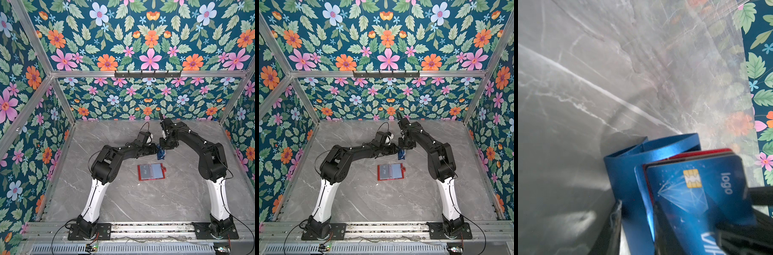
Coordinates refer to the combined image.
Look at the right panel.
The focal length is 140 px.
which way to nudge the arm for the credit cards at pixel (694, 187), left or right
From what I can see, right.
